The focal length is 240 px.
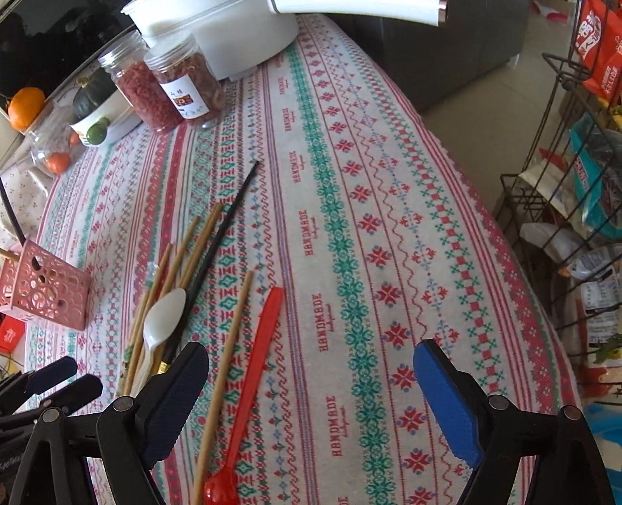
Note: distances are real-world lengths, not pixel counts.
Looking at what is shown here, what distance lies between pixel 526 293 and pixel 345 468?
0.175m

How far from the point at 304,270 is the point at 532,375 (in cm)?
18.4

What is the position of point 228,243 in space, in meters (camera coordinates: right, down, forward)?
(-0.071, -0.015, 0.236)

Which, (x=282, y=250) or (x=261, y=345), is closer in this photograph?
(x=261, y=345)

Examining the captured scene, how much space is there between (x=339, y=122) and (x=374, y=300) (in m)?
0.183

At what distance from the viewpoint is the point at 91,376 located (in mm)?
145

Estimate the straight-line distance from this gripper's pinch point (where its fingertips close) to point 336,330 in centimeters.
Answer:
6.4

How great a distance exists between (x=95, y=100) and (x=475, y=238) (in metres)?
0.511

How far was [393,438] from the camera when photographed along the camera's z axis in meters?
0.151

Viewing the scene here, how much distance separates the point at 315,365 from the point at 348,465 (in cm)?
7.3

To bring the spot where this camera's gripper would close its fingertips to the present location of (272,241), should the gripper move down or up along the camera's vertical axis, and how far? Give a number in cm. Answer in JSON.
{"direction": "up", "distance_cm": 5.3}

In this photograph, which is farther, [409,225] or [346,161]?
[346,161]

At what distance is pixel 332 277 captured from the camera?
0.677 feet

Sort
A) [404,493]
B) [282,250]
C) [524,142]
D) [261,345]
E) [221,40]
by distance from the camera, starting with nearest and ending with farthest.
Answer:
[404,493] → [261,345] → [282,250] → [221,40] → [524,142]

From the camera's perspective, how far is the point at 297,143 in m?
0.267

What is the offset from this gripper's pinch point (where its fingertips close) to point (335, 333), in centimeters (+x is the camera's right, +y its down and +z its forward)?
(1.4, 1.2, 6.0)

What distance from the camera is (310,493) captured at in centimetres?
14.4

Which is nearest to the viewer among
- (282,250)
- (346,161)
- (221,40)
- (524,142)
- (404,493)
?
(404,493)

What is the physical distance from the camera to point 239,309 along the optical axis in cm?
20.9

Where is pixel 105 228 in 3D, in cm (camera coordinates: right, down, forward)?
(-25.3, -4.0, 28.3)

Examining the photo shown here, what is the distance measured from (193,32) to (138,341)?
13.64 inches

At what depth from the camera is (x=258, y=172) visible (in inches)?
10.30

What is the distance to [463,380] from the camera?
0.264 ft

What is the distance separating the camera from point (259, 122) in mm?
291

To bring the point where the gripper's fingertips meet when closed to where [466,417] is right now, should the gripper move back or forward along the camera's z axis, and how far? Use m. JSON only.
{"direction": "back", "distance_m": 0.064}

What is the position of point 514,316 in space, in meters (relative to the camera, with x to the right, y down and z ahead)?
(0.139, 0.038, 0.161)

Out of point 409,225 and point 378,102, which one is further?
point 378,102
